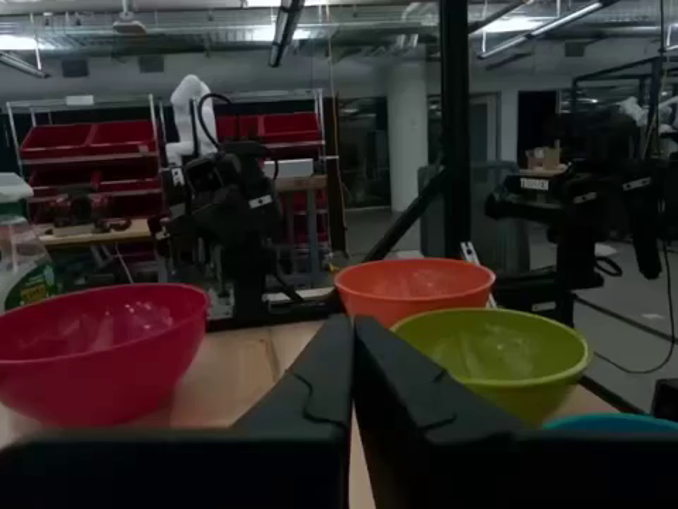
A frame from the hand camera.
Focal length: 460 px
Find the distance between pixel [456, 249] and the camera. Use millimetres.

around 814 mm

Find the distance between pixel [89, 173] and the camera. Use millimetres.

around 3603 mm

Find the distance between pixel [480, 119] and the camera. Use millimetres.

around 5220 mm

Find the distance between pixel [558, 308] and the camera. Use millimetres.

around 842 mm

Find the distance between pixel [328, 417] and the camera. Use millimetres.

around 60 mm

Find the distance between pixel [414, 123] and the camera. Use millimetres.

around 5320 mm

